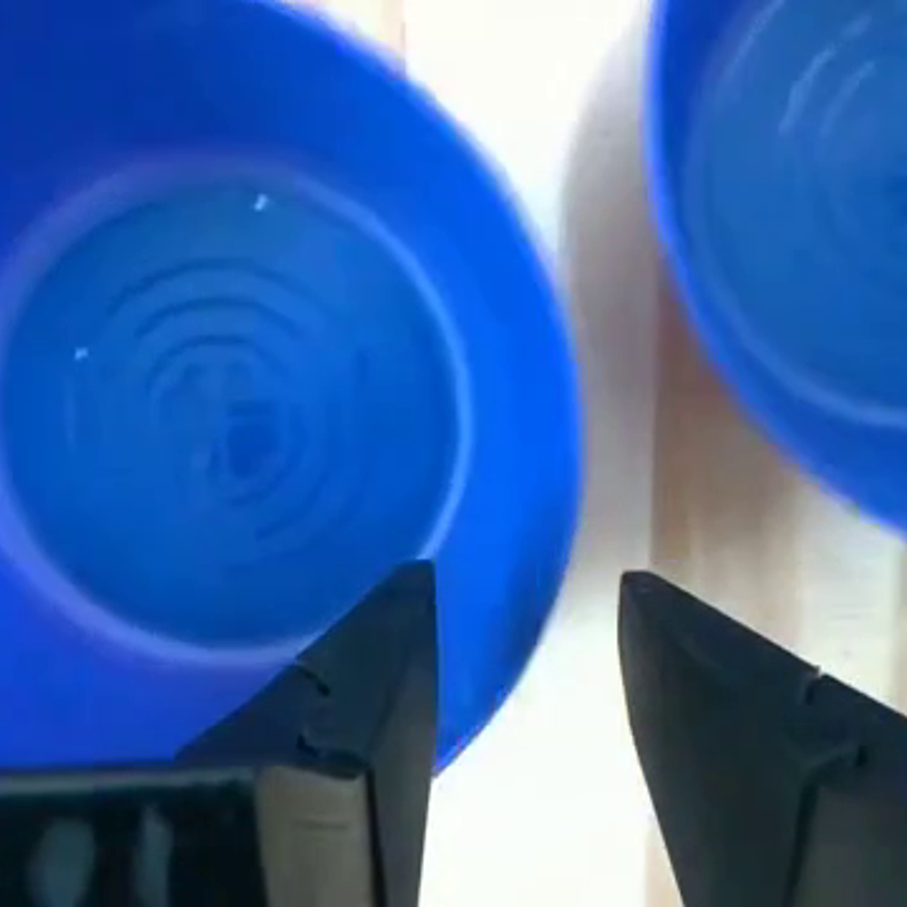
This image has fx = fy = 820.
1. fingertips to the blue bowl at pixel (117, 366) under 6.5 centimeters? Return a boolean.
False
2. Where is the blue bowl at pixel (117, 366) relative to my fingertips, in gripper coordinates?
7.3 centimeters left, 2.1 centimeters up, 4.8 centimeters forward
